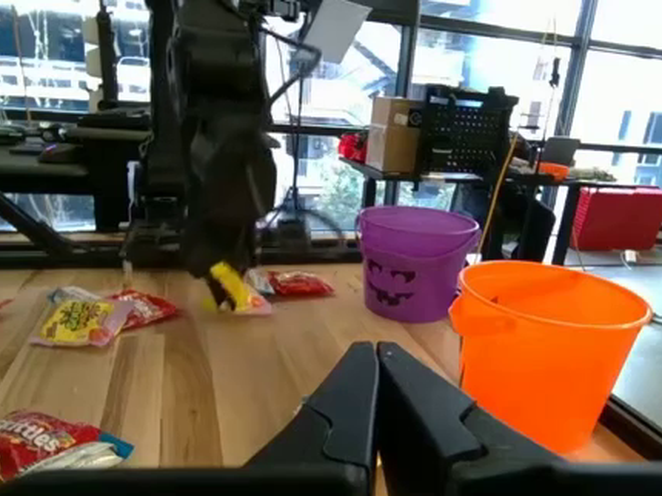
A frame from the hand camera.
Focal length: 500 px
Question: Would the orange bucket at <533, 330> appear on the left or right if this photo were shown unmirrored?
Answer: right

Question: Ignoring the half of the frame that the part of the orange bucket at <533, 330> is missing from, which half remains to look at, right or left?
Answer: right

